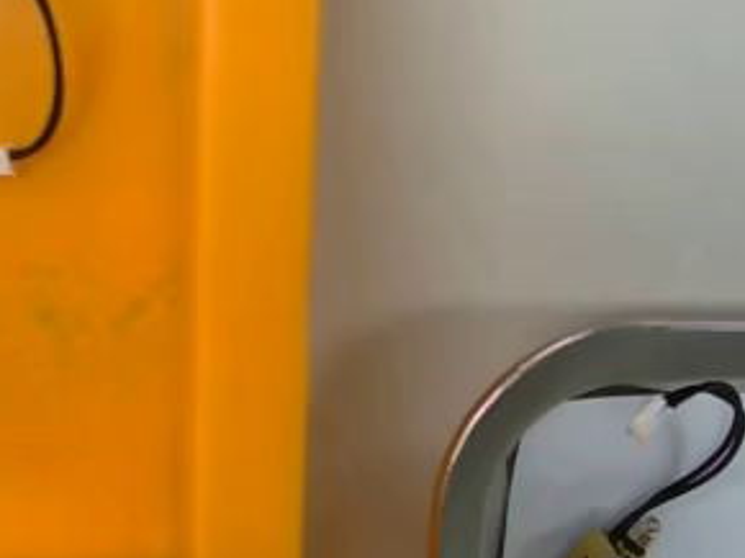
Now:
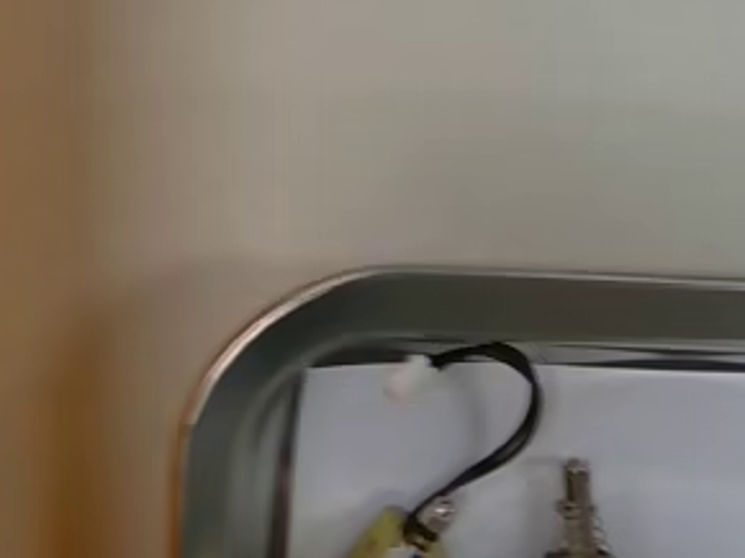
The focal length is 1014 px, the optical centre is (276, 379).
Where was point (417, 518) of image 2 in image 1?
[627, 534]
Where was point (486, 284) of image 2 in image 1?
[718, 331]
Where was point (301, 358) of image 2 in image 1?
[554, 401]
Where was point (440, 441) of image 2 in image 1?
[643, 463]
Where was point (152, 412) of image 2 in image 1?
[386, 445]
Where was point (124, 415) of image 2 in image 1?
[361, 448]
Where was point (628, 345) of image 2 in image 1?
out of view
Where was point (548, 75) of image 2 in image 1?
out of view
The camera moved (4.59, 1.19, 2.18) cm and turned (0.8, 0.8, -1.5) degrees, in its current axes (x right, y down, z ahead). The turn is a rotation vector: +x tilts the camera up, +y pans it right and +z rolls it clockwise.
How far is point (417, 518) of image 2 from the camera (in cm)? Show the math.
In image 1: (627, 534)
Lens distortion: small
With the camera's turn undone = (627, 534) rotated by (-0.8, -0.8, 1.5) degrees = (608, 557)
Parallax in x = 608 − 417 = 191 px
Pixels from centre = 608 − 276 = 332 px
Depth = (focal length × move right − pixels from centre × move ahead) ÷ parallax = (1014 × 4.59 − 332 × 2.18) ÷ 191 = (4654.26 − 723.76) ÷ 191 = 3930.5 ÷ 191 = 20.6 cm
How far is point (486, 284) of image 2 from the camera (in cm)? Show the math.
In image 1: (718, 331)
Lens distortion: small
With the camera's turn undone = (718, 331) rotated by (-0.8, -0.8, 1.5) degrees = (702, 357)
Parallax in x = 702 − 486 = 216 px
Pixels from centre = 702 − 276 = 426 px
Depth = (focal length × move right − pixels from centre × move ahead) ÷ parallax = (1014 × 4.59 − 426 × 2.18) ÷ 216 = (4654.26 − 928.68) ÷ 216 = 3725.58 ÷ 216 = 17.2 cm
